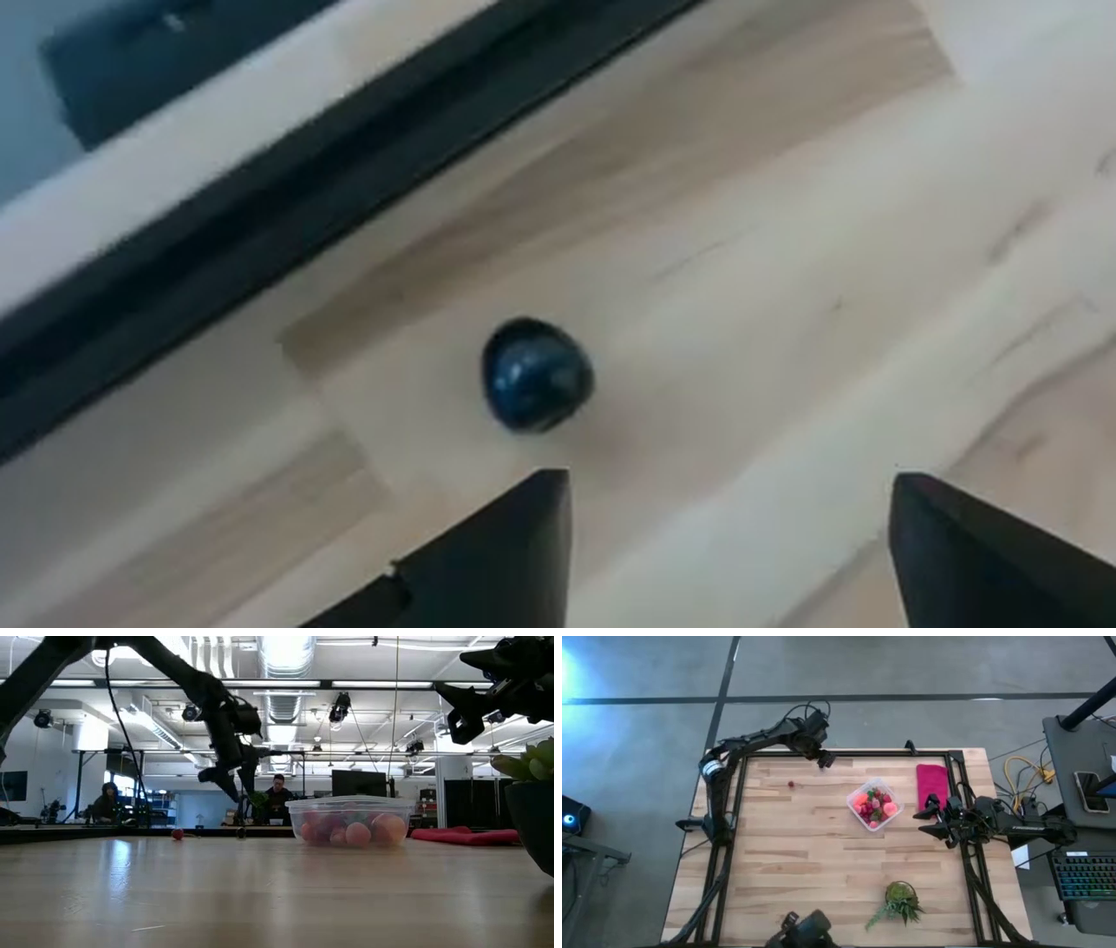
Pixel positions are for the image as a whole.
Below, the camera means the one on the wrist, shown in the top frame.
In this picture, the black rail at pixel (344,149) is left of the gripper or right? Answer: left
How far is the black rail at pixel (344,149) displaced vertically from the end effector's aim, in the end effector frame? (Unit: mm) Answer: up 36 millimetres
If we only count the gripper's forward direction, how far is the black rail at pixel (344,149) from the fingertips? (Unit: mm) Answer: 103 millimetres
